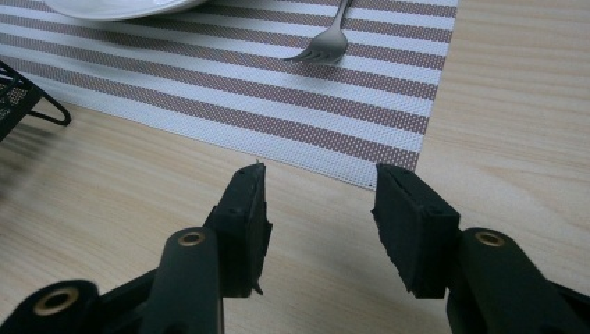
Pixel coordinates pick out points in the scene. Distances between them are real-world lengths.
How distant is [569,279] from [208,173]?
0.163 meters

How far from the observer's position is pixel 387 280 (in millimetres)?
124

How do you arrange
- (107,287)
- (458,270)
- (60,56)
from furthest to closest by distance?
(60,56) → (107,287) → (458,270)

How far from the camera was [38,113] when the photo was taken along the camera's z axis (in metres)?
0.195

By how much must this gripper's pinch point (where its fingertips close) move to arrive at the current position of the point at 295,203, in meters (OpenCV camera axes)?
(-0.008, 0.011, 0.034)

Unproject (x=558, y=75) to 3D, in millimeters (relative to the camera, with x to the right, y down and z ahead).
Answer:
(137, -47, 156)

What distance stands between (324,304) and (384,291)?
2.5 cm

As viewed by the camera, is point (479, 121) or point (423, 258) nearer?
point (423, 258)

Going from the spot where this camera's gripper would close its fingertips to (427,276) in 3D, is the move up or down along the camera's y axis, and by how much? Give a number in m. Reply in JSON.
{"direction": "down", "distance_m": 0.020}

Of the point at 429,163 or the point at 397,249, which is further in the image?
the point at 429,163

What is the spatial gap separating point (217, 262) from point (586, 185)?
0.510ft

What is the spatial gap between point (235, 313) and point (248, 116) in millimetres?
104

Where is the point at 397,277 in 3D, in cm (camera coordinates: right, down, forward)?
(4.2, 4.6, 12.4)

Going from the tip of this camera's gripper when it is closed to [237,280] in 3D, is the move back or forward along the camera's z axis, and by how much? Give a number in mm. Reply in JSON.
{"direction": "back", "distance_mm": 36}

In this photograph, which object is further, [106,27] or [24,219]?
[106,27]

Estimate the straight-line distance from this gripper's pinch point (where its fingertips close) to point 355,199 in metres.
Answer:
0.037

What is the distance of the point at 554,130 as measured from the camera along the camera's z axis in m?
0.142

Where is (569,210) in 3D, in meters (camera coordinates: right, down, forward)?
(0.115, 0.018, 0.125)

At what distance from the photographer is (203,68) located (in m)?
0.203

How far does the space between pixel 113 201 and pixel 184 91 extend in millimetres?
80

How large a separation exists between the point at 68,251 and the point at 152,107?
0.306ft

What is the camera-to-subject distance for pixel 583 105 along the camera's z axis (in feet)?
0.479

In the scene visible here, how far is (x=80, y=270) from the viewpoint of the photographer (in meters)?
0.148

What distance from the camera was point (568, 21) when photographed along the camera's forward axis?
17.2cm

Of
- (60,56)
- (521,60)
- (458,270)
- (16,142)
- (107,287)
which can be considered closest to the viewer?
(458,270)

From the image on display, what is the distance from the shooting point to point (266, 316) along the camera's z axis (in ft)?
0.409

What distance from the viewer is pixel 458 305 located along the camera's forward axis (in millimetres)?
64
